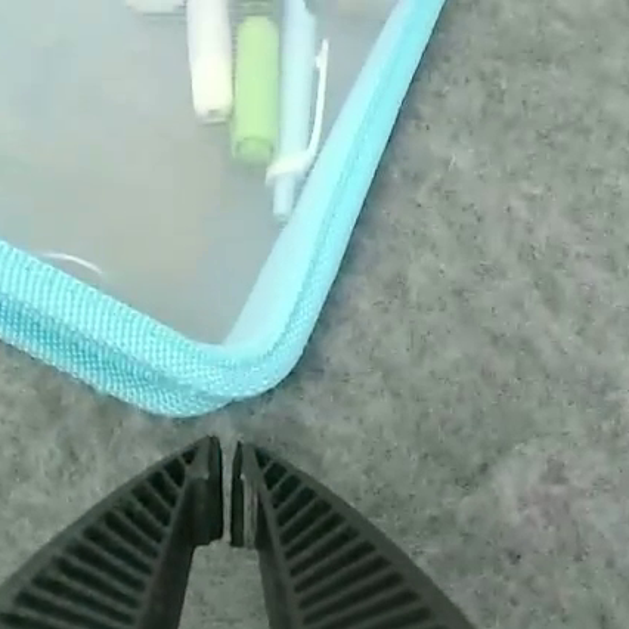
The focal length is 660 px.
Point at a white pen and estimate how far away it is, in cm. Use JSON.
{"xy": [208, 58], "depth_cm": 18.9}
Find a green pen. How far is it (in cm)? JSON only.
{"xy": [256, 84], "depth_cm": 19.1}
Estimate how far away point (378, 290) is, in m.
0.18
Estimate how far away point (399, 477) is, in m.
0.17
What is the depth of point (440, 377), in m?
0.18
